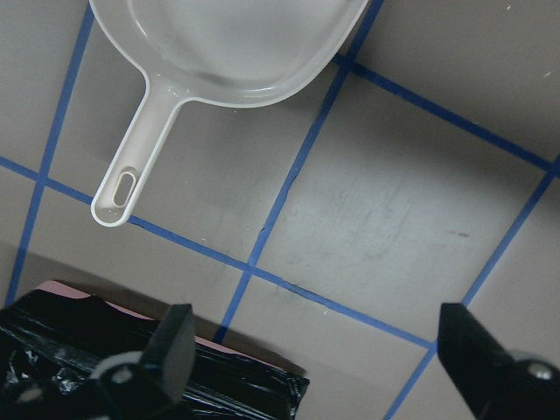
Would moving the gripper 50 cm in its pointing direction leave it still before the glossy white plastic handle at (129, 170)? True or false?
false
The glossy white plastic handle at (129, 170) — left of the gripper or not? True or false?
true
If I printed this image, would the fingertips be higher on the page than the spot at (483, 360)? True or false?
true
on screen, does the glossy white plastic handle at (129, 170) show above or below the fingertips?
above
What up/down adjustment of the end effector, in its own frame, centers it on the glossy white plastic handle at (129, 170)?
3.2 cm up
